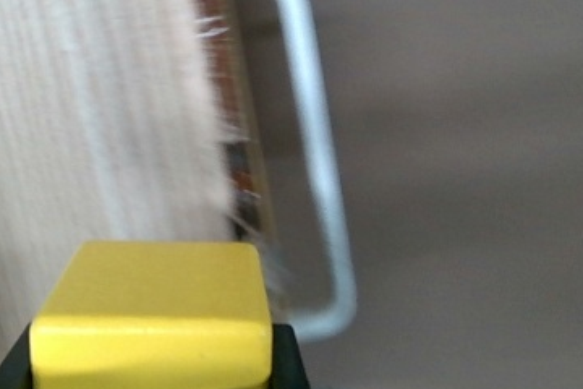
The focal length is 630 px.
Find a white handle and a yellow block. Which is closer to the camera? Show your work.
White handle: at (314, 323), depth ≈ 28.2 cm
Yellow block: at (153, 334), depth ≈ 12.9 cm
Compare the depths: 12.9 < 28.2
Closer: yellow block
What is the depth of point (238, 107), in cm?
23.2
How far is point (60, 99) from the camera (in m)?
0.301
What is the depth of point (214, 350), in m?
0.129
